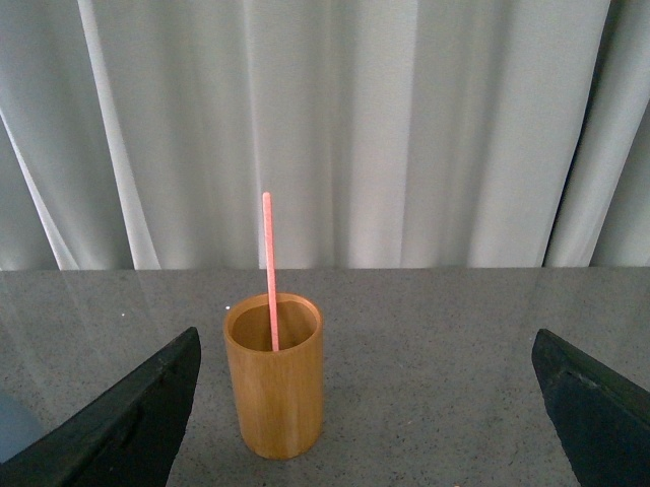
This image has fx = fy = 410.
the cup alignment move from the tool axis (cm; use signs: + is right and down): -4.7, +18.5
